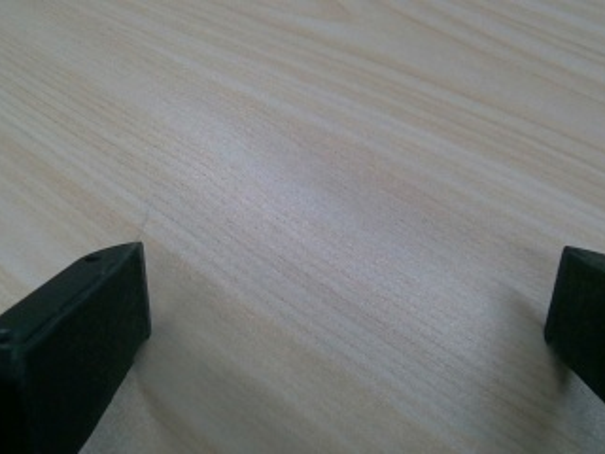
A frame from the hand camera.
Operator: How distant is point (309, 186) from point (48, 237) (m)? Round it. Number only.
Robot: 0.07
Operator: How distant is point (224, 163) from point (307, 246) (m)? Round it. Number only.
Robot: 0.04
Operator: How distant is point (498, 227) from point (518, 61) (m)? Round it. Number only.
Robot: 0.07
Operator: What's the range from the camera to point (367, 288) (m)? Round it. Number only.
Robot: 0.10
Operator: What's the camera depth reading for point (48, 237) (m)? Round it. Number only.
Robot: 0.11
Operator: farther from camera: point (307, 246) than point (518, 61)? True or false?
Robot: False
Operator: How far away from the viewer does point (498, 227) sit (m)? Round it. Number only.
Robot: 0.11
